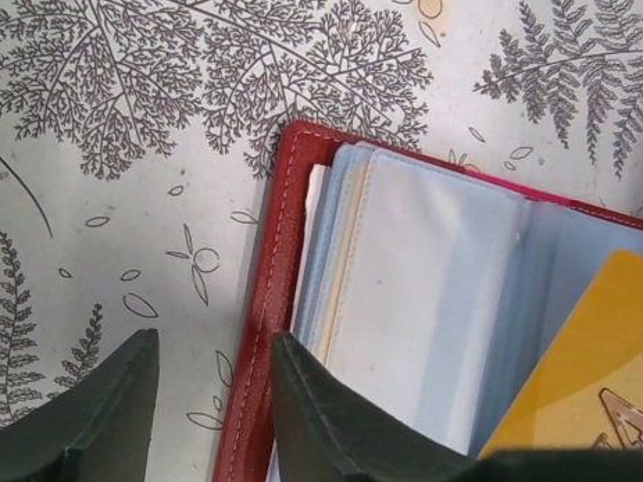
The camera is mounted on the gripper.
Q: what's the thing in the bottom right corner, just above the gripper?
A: it's a flat yellow-orange card or sheet with a dark-outlined design on it.
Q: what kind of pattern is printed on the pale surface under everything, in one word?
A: botanical
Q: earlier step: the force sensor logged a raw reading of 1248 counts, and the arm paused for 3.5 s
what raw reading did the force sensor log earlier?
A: 1248 counts
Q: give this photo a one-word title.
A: wallet
Q: Range to the card holder seen at [424, 289]?
A: 17.5 centimetres
